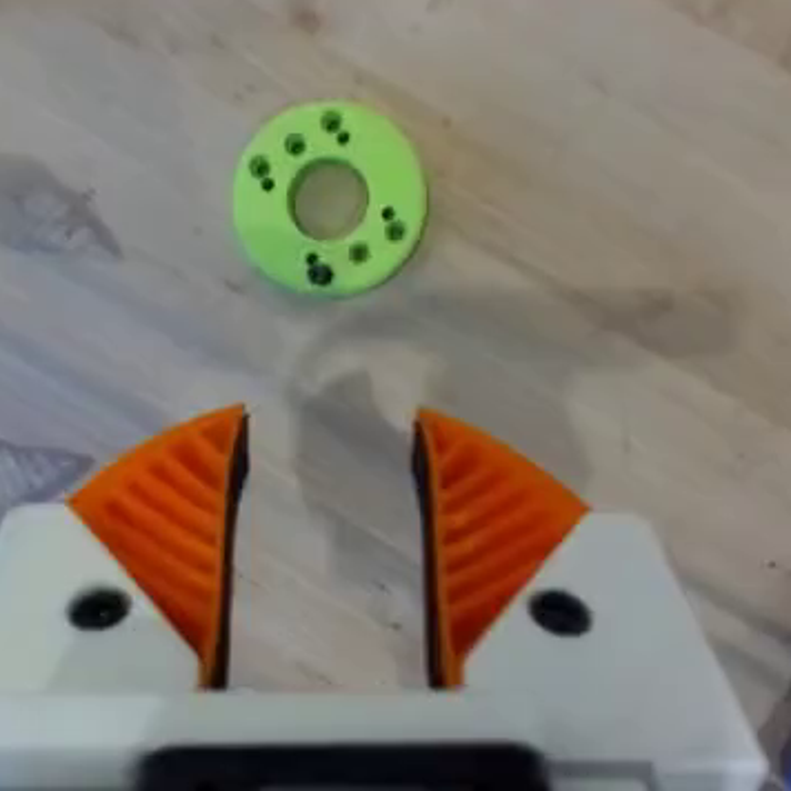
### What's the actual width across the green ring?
8.7 centimeters.

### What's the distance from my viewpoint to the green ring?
37.4 centimeters.

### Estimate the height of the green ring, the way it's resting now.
2.0 centimeters.

